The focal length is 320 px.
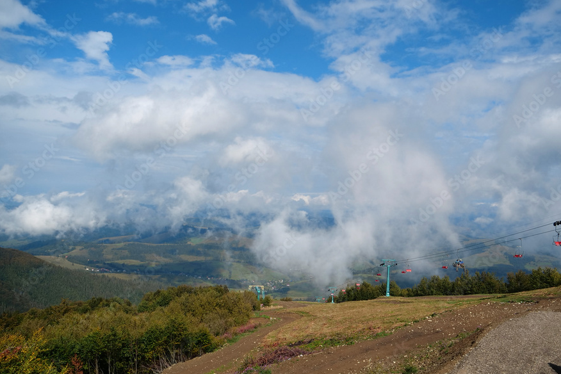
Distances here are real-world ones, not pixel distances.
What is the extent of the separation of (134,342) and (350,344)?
29563mm

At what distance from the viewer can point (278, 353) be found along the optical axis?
1217 inches

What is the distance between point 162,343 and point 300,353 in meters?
23.7

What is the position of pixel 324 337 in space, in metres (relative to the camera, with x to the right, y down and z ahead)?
(4.63, 15.86, 33.17)

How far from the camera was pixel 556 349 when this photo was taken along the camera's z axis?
682 inches

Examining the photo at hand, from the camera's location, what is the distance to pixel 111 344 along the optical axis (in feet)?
132

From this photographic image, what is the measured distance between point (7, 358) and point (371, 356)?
24.1 metres

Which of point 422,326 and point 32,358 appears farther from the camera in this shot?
point 422,326

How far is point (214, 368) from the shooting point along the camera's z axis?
114 feet

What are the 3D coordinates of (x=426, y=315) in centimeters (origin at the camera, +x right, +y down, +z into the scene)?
(1525, 1353, 3272)

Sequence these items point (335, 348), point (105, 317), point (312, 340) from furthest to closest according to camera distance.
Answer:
point (105, 317) > point (312, 340) > point (335, 348)

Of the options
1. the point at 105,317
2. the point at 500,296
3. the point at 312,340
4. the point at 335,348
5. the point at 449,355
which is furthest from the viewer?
the point at 105,317

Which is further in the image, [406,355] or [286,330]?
[286,330]

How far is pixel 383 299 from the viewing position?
67417 millimetres

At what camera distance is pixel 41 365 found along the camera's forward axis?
22999mm

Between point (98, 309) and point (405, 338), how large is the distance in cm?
7274

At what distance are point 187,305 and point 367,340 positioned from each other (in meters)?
44.2

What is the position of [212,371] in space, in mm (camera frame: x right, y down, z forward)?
(-6967, 19353, 33565)

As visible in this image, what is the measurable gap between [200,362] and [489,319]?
31251 millimetres

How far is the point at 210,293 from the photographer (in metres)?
65.2

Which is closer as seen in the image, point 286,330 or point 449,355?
point 449,355

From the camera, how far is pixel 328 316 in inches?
2062

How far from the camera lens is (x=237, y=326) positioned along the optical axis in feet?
190
